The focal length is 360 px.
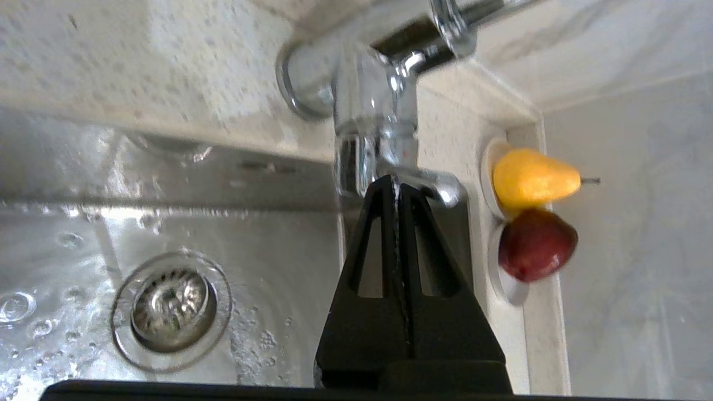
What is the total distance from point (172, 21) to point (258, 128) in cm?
7.0

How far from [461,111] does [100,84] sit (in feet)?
1.180

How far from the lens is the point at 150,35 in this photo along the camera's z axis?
0.179m

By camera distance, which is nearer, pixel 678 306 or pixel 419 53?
pixel 419 53

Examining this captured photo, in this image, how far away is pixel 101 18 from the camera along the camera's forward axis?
6.43 inches

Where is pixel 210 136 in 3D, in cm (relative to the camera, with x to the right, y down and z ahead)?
(-8.1, -3.8, 19.8)

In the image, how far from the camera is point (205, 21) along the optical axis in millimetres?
202

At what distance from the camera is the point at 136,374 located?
349 millimetres

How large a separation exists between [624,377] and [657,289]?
0.114 metres

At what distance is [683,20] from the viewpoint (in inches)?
11.78

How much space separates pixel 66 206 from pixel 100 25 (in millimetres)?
238

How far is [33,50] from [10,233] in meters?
0.235

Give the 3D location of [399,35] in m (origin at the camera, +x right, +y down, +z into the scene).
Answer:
(0.022, -0.091, 0.192)

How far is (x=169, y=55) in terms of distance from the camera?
7.28 inches

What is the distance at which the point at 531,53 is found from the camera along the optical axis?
34.0cm

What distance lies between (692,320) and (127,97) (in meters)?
0.558

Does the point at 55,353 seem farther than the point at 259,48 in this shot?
Yes

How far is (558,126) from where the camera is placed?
500mm

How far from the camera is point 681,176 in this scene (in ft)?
1.351

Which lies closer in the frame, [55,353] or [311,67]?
[311,67]

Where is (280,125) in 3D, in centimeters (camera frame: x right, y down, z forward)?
(-5.0, -5.2, 23.4)

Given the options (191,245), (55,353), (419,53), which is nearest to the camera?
(419,53)

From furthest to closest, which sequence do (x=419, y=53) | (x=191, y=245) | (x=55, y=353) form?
1. (x=191, y=245)
2. (x=55, y=353)
3. (x=419, y=53)
